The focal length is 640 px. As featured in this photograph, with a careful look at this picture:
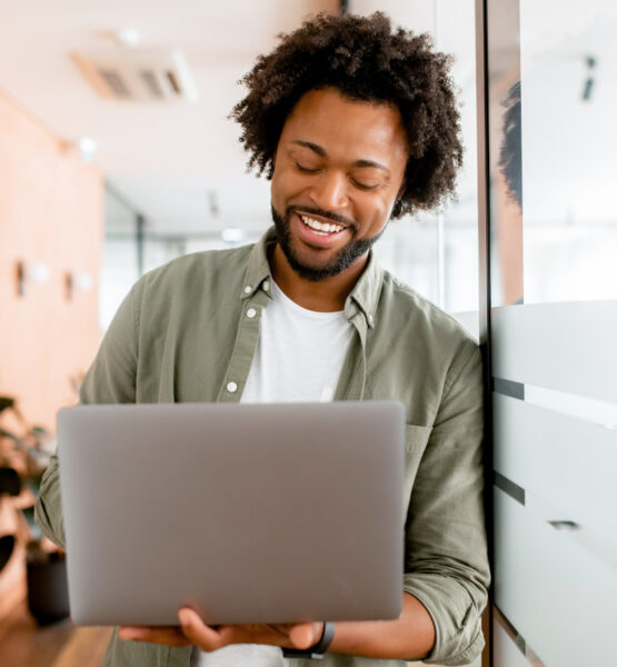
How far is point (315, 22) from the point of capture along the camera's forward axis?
1198mm

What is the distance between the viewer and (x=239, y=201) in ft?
22.5

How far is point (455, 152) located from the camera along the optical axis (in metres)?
1.23

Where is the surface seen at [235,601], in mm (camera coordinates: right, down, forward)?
(-77, 280, 673)

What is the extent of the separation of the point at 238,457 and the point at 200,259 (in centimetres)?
59

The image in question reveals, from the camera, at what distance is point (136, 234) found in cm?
761

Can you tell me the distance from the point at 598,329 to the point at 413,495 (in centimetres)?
47

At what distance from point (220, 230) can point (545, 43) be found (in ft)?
26.5

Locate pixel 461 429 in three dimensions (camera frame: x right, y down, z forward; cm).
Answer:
(24, 15, 102)

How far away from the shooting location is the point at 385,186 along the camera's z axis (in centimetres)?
106

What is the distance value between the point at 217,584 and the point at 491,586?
1.85ft

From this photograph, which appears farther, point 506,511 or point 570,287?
point 506,511

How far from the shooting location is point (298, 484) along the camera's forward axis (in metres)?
0.65

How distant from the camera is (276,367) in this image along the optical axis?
1043 mm

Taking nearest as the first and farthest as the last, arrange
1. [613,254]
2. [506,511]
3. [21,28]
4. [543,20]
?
[613,254] < [543,20] < [506,511] < [21,28]

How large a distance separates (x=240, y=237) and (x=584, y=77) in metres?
8.34

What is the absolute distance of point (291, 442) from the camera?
0.64 m

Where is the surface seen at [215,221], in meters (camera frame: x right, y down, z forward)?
(-1.18, -1.41, 8.15)

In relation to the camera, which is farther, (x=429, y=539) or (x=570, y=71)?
(x=429, y=539)

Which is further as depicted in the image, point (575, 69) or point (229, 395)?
point (229, 395)

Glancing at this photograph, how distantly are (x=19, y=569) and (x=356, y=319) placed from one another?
3549mm

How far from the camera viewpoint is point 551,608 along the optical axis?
0.79 metres

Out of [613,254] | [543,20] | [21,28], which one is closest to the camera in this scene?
[613,254]
